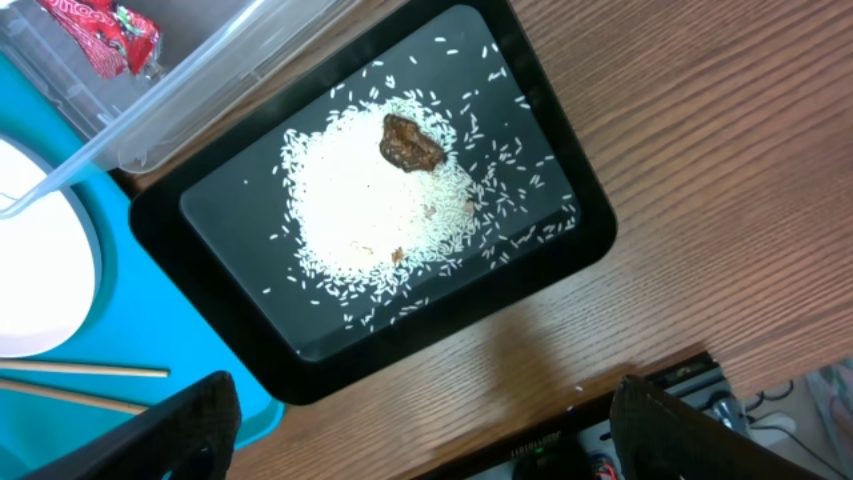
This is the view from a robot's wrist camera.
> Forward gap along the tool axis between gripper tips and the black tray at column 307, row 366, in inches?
Close to 8.0 in.
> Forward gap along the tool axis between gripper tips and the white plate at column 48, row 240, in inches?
Close to 8.6 in.
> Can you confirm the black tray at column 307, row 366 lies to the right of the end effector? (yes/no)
no
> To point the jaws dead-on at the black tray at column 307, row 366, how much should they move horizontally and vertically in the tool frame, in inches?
To line the gripper up with the black tray at column 307, row 366 in its own frame, it should move 3.8 in left and 6.7 in down.
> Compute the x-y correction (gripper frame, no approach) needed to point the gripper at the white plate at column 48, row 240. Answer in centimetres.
Move the gripper 28.3 cm left and 6.4 cm down.
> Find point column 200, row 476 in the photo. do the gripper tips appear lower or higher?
The gripper tips are higher in the photo.
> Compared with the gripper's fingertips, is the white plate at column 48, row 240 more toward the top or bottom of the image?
The white plate at column 48, row 240 is closer to the top edge than the gripper's fingertips.
